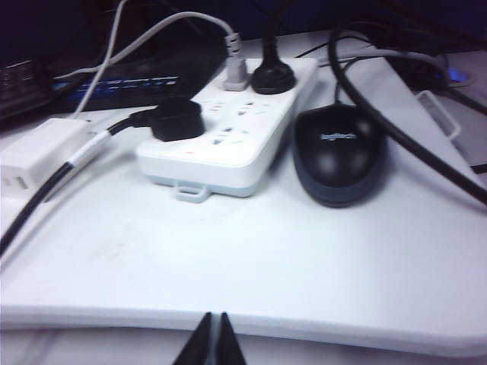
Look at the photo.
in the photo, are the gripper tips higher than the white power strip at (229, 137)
No.
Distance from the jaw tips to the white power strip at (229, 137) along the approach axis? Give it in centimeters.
The white power strip at (229, 137): 15.2 centimeters.
